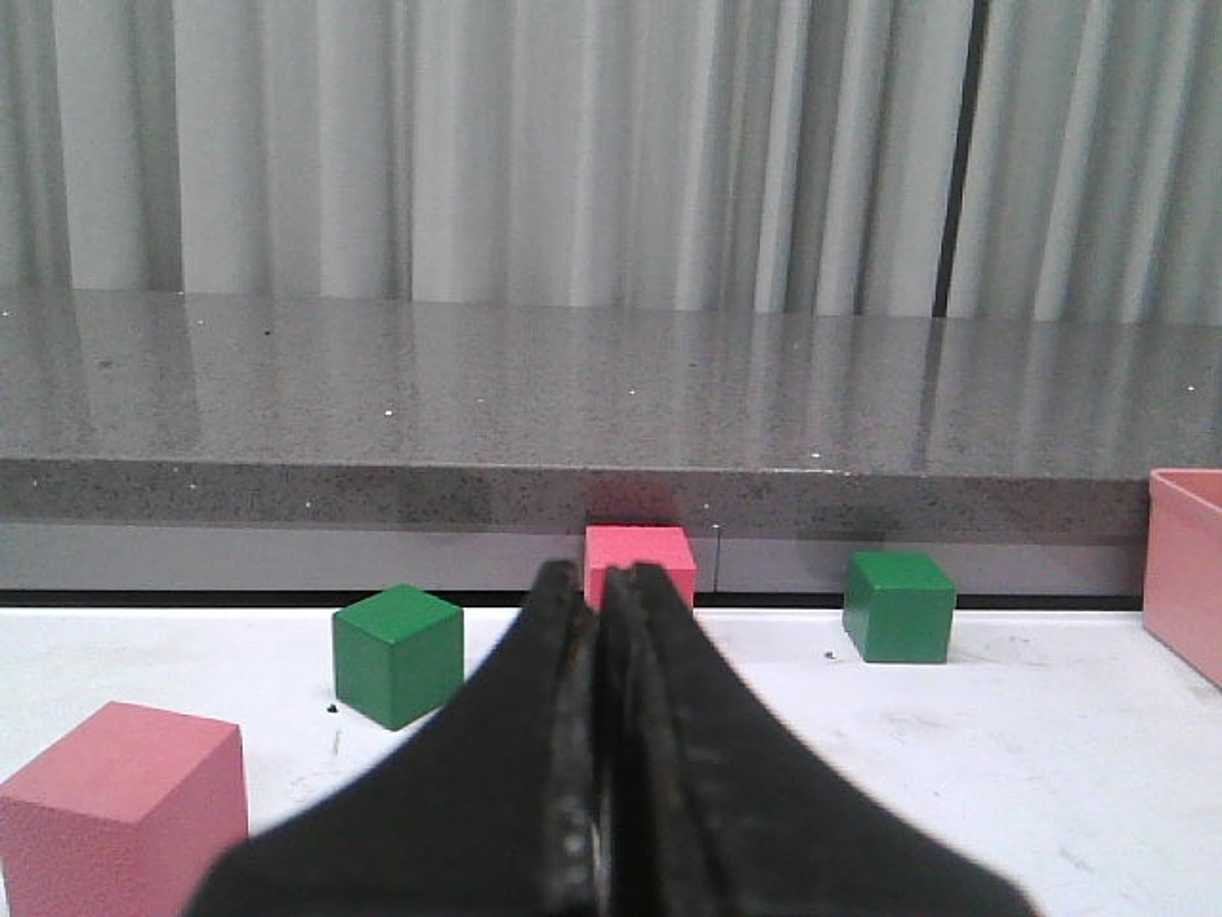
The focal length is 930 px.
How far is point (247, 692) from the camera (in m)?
0.494
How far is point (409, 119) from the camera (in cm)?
114.9
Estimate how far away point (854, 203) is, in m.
1.181
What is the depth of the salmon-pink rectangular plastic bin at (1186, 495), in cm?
56.7
